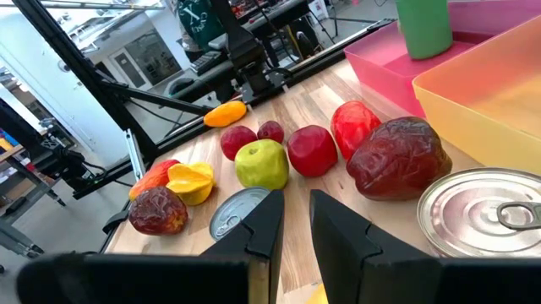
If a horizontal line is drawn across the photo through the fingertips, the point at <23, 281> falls below it.
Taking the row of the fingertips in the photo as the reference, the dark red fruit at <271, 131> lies above it.
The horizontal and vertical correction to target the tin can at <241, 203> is 4.9 cm to the left and 12.5 cm down.
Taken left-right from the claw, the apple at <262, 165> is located 2.3 cm to the left.
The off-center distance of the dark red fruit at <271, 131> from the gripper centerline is 1.1 cm to the left.
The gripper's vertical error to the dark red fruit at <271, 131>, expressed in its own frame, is 7.6 cm down.
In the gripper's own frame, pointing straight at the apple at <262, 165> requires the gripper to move down.
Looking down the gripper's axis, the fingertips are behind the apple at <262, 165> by 23.2 cm.
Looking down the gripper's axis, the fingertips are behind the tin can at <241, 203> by 20.6 cm.
